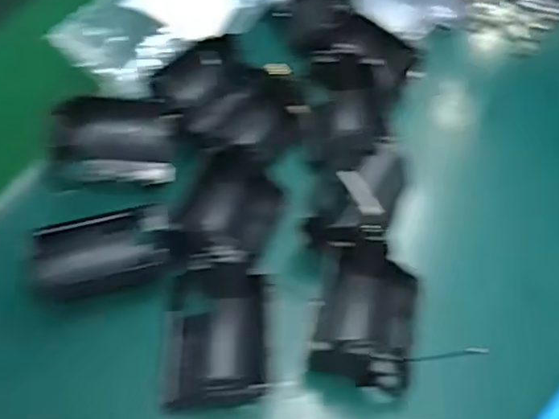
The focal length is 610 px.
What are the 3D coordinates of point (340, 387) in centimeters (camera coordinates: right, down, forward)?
(3.2, 9.2, 31.2)

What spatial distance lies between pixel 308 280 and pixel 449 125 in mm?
205

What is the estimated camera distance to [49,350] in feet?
1.06

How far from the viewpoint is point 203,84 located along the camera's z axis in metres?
0.42

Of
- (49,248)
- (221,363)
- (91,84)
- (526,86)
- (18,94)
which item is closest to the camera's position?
(221,363)

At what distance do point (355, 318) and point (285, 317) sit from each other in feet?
0.12

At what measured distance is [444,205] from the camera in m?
0.45

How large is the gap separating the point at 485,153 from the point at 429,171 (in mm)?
43

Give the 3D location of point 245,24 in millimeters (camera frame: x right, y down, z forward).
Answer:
(-25, -139, 458)

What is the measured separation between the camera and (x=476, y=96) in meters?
0.47

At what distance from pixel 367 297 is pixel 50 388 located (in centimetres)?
17.6

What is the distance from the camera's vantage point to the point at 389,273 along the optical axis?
1.086ft

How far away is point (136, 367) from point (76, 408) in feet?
0.13

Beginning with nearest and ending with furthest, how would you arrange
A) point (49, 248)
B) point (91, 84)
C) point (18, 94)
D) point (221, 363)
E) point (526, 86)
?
point (221, 363)
point (49, 248)
point (91, 84)
point (526, 86)
point (18, 94)

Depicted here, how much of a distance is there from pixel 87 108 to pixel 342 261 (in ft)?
0.66

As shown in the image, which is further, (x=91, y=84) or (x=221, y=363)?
(x=91, y=84)

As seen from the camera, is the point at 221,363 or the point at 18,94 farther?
the point at 18,94

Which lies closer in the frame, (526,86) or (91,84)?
(91,84)

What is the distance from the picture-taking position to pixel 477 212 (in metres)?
0.45

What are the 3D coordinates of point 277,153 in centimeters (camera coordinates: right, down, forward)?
(-0.1, -3.6, 38.6)

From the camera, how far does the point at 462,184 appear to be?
0.46 metres

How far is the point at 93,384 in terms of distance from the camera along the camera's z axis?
1.104 feet

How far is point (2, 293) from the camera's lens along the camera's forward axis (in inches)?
12.40
